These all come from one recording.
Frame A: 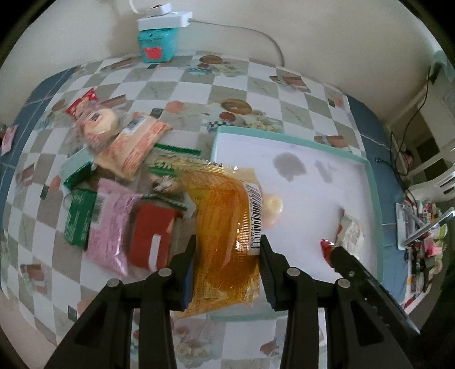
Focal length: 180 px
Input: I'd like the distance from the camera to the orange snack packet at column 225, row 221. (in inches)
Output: Roughly 3.9 inches.
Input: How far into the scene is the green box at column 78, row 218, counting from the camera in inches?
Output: 6.1 inches or so.
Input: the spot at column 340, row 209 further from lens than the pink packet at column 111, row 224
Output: yes
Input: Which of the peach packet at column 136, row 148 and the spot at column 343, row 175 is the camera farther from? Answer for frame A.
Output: The spot at column 343, row 175 lies farther out.
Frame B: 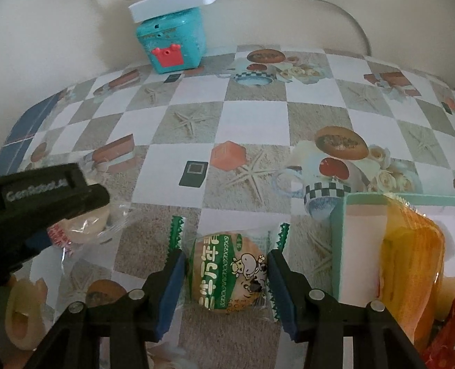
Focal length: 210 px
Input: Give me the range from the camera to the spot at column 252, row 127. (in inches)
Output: I'd say 7.6 inches.
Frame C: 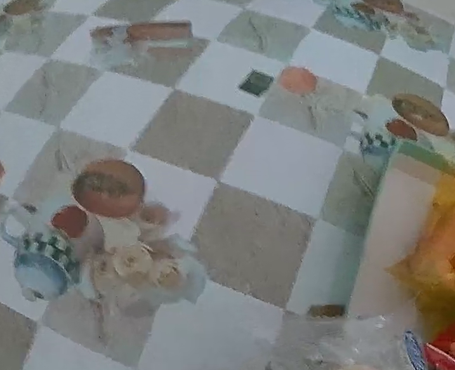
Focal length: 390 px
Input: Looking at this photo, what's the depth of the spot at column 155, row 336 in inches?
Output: It's 7.8 inches away.
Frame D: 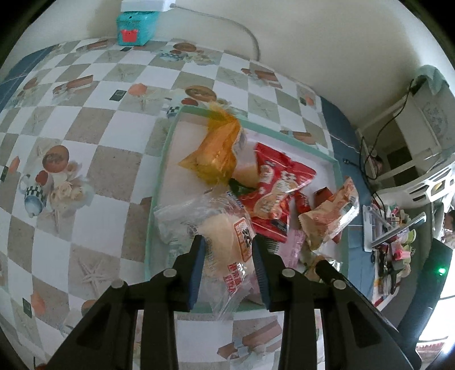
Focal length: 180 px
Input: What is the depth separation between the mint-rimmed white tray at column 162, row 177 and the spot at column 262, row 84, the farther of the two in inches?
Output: Depth difference is 5.1 inches.
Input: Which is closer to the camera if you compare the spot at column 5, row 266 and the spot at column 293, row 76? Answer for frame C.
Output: The spot at column 5, row 266 is in front.
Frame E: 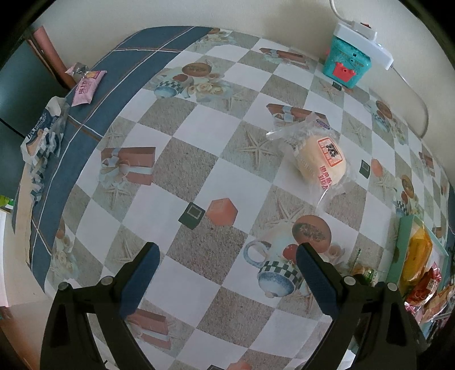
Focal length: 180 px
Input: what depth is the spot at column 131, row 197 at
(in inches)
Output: Approximately 7.3 inches.
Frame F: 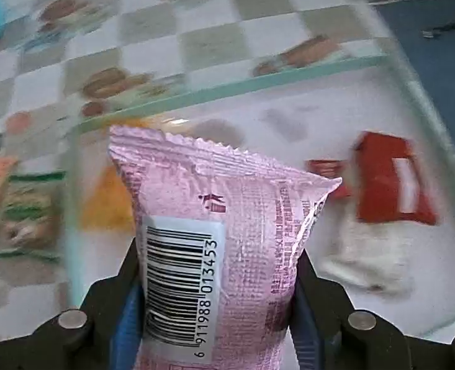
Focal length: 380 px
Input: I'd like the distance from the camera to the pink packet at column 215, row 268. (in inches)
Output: 3.6 inches from the camera.
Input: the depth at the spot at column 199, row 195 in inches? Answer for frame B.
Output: Estimated at 6.5 inches.
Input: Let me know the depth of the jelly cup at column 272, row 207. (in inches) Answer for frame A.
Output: 7.1 inches from the camera.
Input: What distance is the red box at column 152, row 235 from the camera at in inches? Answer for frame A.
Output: It's 6.5 inches away.
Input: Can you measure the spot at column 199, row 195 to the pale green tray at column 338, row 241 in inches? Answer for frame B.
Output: I get 4.2 inches.
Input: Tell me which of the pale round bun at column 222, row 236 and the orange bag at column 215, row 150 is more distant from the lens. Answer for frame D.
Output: That would be the orange bag.
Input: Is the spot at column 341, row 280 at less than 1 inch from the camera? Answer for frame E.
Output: no
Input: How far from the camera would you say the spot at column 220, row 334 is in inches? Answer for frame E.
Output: 5.9 inches or so.
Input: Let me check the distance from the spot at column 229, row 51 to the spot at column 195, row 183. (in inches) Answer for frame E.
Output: About 10.7 inches, straight-line.
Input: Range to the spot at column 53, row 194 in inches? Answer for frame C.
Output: Approximately 9.6 inches.
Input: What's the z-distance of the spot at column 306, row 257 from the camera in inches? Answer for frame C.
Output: 8.8 inches or so.
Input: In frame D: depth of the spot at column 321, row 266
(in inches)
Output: I'd estimate 6.2 inches.
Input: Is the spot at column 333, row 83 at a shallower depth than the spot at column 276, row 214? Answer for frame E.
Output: no
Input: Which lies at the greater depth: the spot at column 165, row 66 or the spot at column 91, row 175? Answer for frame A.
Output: The spot at column 165, row 66 is further.
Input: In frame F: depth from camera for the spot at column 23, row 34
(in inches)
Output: Roughly 16.5 inches from the viewpoint.
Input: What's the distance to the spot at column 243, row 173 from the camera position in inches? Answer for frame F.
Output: It's roughly 4.0 inches from the lens.
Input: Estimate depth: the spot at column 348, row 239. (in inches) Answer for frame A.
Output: 8.0 inches from the camera.
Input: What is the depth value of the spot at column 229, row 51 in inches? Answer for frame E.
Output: I'd say 9.8 inches.
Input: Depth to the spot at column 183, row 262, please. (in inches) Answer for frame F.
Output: The depth is 3.6 inches.
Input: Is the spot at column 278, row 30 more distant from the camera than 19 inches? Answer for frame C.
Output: no
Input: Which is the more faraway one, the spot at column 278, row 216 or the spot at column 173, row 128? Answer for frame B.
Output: the spot at column 173, row 128
